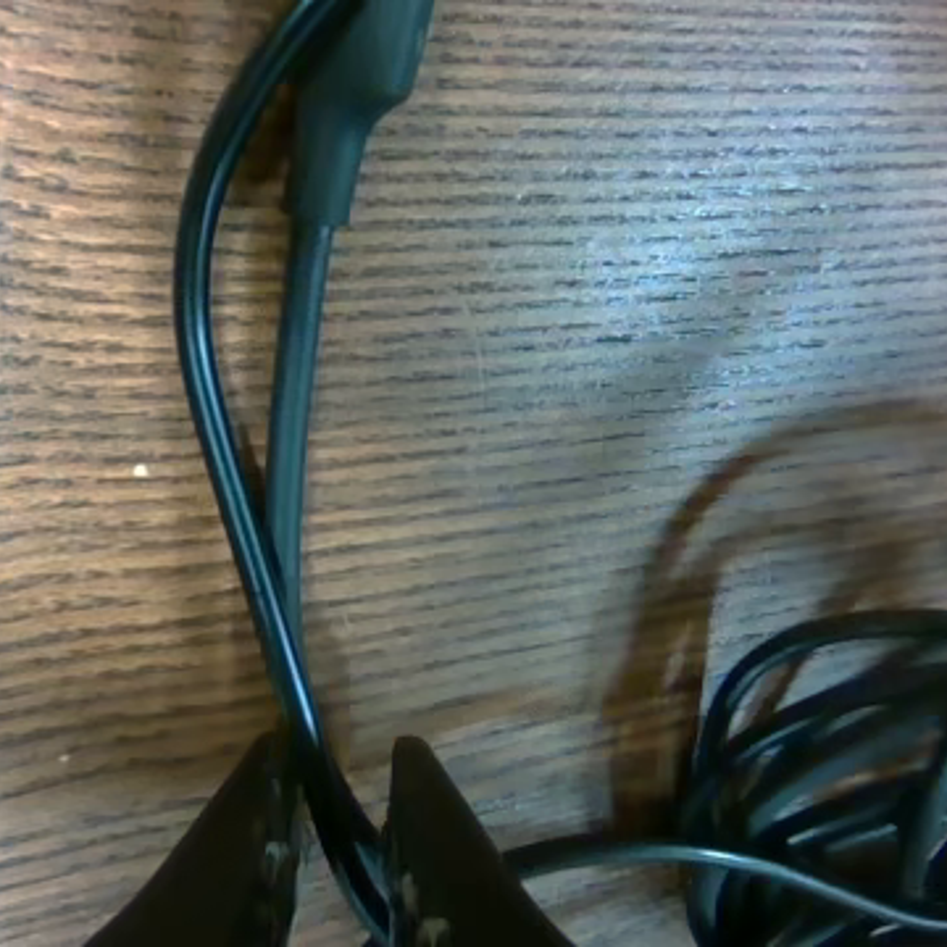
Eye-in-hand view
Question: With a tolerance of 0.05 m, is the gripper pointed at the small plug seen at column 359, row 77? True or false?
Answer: false

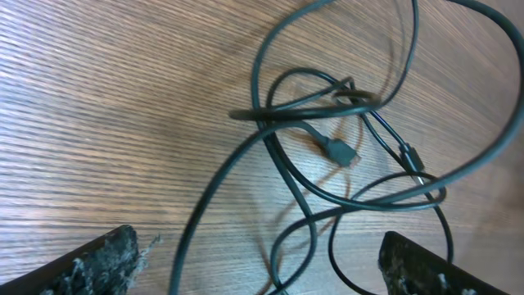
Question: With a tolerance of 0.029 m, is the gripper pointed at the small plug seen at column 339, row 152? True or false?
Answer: false

